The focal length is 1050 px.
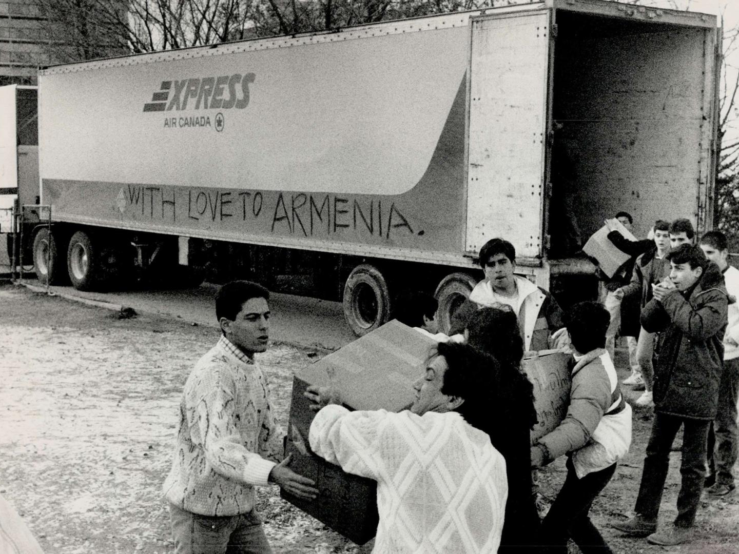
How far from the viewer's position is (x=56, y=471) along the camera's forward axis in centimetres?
722

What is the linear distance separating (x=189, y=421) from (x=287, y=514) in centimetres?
268

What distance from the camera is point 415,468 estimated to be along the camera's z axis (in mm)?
2962

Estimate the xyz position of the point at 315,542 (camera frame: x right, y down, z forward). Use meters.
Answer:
(-0.30, 1.50, 5.91)

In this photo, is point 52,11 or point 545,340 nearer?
point 545,340

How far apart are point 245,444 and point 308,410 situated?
0.46 meters

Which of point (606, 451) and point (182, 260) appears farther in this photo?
point (182, 260)

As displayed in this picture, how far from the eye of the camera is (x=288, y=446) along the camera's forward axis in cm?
356

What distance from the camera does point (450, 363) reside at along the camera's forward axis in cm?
312

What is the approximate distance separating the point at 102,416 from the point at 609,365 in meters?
5.24

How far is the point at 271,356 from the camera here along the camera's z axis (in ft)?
38.7

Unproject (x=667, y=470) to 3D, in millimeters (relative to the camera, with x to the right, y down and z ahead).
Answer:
(1847, 1199, 6492)

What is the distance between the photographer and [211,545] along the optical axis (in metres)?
3.84

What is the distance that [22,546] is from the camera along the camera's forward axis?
1.58 m

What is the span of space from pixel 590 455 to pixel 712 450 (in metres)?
2.42

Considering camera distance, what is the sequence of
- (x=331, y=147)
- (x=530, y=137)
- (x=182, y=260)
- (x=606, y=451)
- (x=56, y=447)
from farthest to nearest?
(x=182, y=260), (x=331, y=147), (x=530, y=137), (x=56, y=447), (x=606, y=451)

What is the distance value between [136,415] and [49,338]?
15.3ft

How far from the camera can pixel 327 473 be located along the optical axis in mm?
3290

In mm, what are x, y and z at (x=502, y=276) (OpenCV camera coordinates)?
(777, -1, 6116)

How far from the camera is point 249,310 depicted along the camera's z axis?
3944 millimetres

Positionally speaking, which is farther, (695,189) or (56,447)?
(695,189)

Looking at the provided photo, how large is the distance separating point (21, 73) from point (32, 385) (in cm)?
3752

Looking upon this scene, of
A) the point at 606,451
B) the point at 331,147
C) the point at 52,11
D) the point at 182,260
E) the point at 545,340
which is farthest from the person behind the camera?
the point at 52,11
